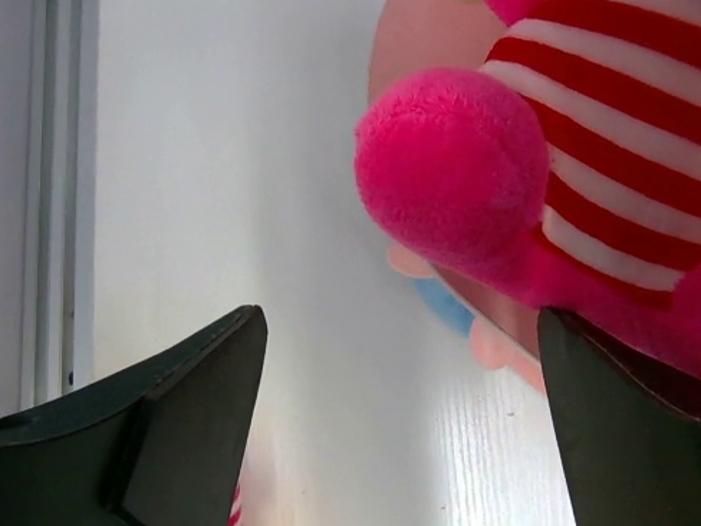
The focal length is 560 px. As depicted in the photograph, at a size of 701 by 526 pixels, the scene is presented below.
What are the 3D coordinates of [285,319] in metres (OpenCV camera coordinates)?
(-0.041, 0.036, 0.368)

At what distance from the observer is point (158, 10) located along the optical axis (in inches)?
16.02

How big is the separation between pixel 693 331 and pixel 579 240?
0.095 feet

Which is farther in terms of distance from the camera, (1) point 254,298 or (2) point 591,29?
(1) point 254,298

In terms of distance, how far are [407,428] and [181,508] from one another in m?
0.27

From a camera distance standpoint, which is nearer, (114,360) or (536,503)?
(536,503)

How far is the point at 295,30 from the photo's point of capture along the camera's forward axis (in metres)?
0.39

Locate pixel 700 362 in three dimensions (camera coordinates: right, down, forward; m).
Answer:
(0.071, 0.020, 0.109)

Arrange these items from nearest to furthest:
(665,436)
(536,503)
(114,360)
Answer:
(665,436), (536,503), (114,360)

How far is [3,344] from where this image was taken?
40.4cm

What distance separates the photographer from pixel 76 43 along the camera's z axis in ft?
1.42

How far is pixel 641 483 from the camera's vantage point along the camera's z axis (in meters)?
0.08

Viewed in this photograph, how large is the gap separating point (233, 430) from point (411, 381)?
0.788 ft

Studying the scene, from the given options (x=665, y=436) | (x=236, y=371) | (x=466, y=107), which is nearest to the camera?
(x=665, y=436)

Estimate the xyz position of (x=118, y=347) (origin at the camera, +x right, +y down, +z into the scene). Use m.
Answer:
(-0.150, 0.054, 0.379)

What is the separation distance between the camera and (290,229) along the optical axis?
37.5cm

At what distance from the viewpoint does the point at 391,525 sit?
0.34m

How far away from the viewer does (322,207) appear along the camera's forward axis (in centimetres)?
37.4

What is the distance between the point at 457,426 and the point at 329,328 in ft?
0.33

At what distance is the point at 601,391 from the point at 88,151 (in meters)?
0.40

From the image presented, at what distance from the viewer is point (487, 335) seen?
0.27 m

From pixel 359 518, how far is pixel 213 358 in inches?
10.82

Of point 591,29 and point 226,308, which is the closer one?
point 591,29
